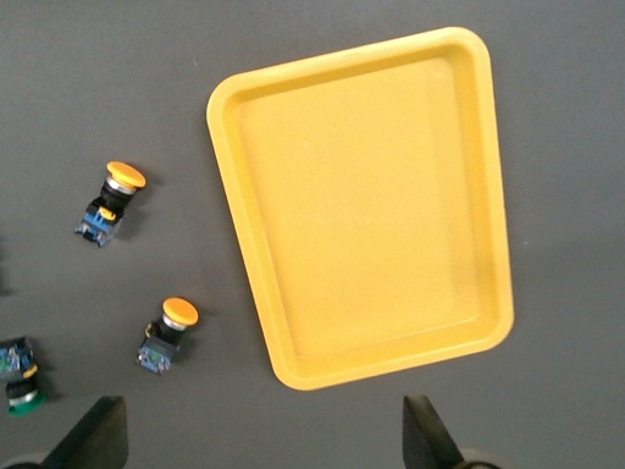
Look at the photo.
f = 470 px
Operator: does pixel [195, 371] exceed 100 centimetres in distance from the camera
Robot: No
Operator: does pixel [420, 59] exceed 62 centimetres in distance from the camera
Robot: No
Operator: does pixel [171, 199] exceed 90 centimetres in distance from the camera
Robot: No
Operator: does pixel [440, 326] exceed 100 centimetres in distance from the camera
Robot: No
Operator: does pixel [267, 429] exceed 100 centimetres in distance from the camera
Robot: No
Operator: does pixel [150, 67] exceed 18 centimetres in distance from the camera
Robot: Yes
